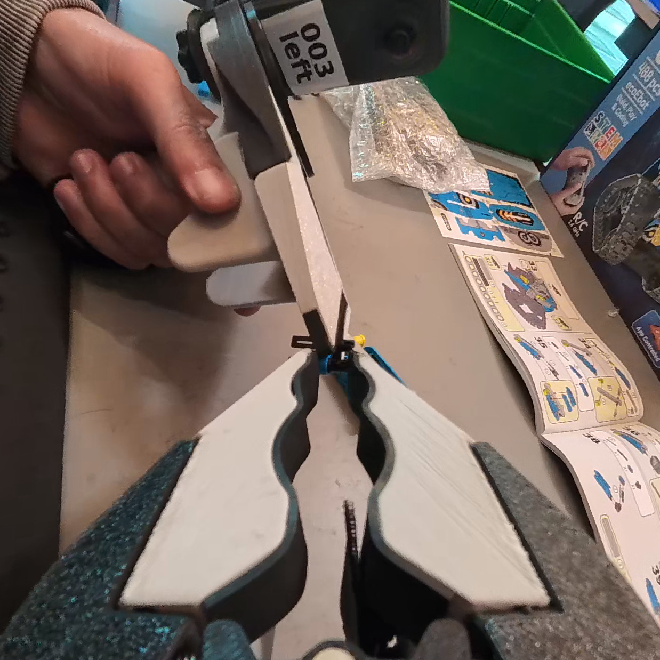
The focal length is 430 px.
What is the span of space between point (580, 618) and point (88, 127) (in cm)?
24.4

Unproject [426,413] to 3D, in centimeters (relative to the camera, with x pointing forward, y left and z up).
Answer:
(10.1, -2.4, -2.1)

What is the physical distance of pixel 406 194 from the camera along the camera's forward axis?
41.5 cm

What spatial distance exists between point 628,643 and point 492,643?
0.060 feet

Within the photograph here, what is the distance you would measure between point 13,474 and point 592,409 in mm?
364

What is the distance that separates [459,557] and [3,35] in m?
0.240

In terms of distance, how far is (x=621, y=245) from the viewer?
45.8 cm

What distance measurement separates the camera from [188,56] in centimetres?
24.1

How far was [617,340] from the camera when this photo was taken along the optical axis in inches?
16.62

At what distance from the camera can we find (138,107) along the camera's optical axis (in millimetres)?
184

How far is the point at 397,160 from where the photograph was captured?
38.2cm

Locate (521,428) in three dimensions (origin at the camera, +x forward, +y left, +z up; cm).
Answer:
(29.7, -13.8, -7.3)

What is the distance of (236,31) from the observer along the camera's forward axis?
169 millimetres

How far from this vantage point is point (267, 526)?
70mm

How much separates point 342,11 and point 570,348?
28.7cm

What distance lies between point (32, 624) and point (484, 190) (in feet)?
1.387

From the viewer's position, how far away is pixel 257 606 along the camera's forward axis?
6.3 cm

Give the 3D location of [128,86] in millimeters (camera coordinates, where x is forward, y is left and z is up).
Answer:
(184, 76, 90)
